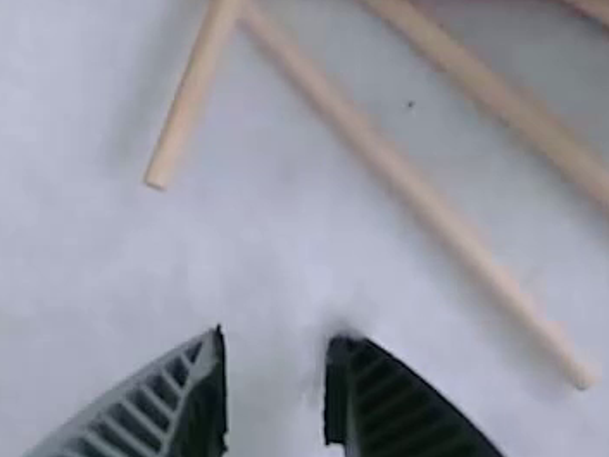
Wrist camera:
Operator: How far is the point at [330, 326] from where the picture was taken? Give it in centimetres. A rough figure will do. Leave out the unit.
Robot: 14
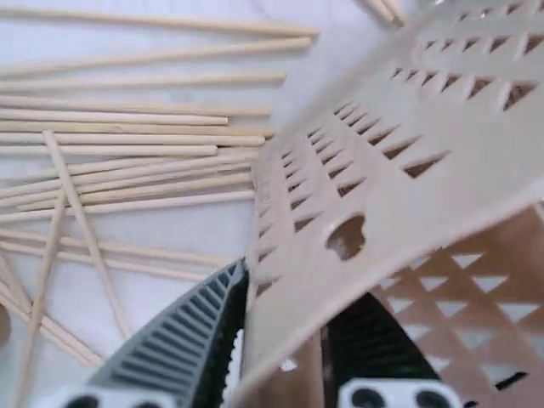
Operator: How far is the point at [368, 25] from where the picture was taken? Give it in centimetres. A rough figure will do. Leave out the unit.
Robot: 18
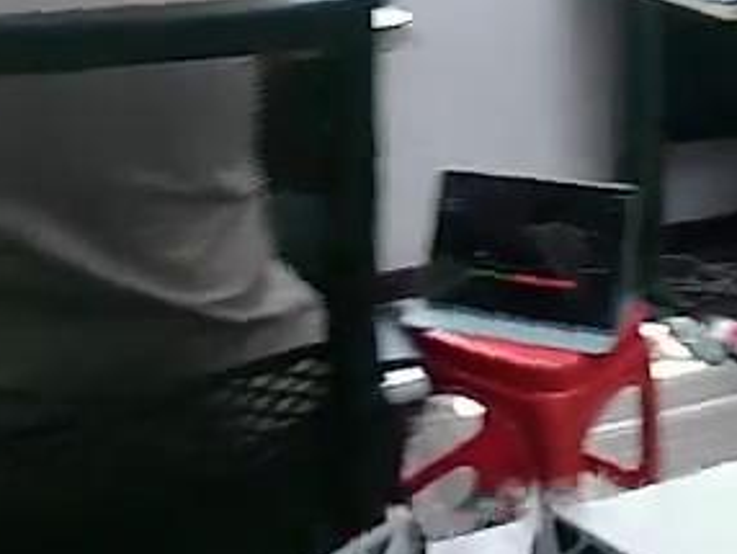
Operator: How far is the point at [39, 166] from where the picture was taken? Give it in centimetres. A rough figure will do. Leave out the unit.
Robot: 66
